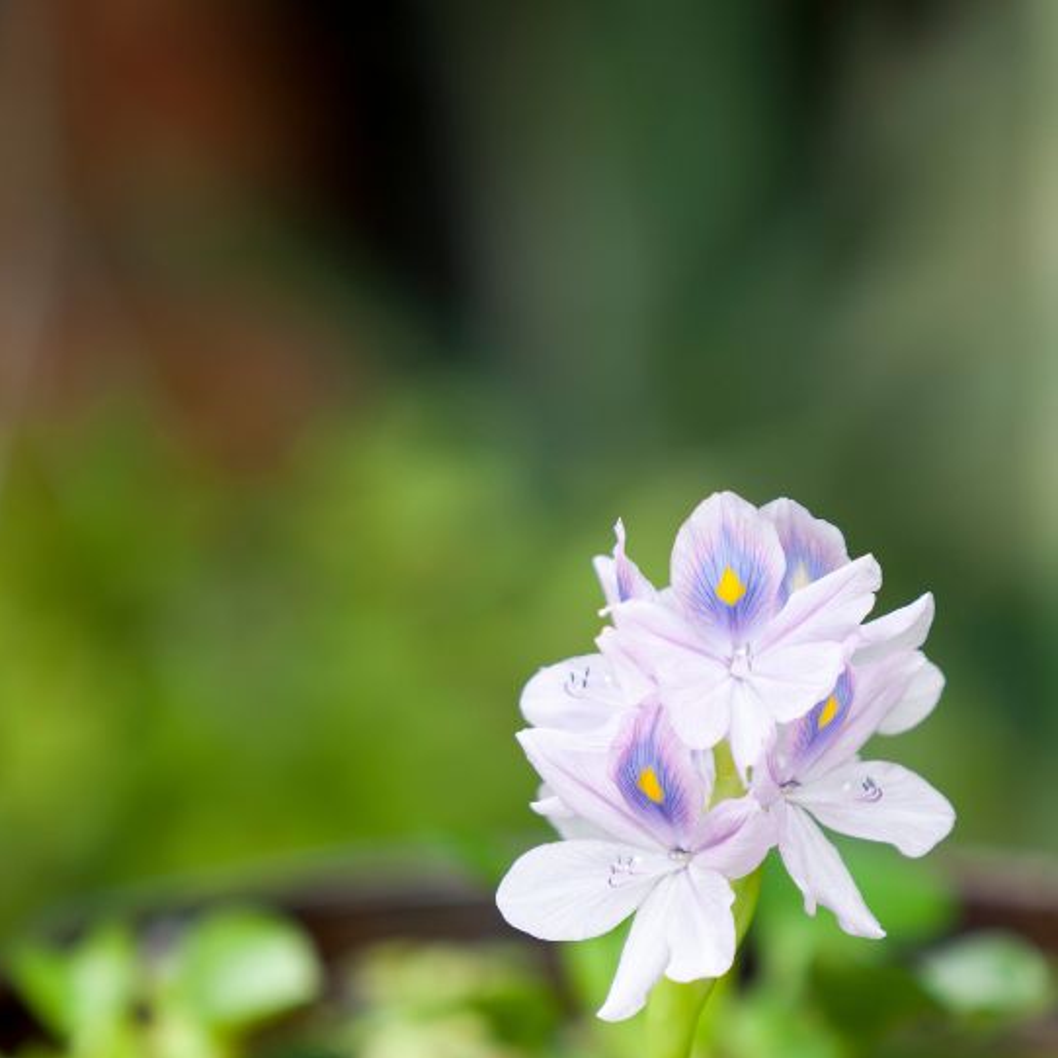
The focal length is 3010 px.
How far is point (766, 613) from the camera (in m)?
0.45
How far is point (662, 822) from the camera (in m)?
0.45
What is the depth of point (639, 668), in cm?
44.6
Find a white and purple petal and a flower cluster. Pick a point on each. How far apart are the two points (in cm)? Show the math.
White and purple petal: pixel (576, 887), depth ≈ 45.5 cm
Flower cluster: pixel (721, 742), depth ≈ 46.3 cm
Difference in the image plane ≈ 3.2 cm
Depth difference = 46.3 - 45.5 = 0.8 cm
Distance = √(difference in the image plane² + depth difference²) = √(3.2² + 0.8²) = 3.3 cm
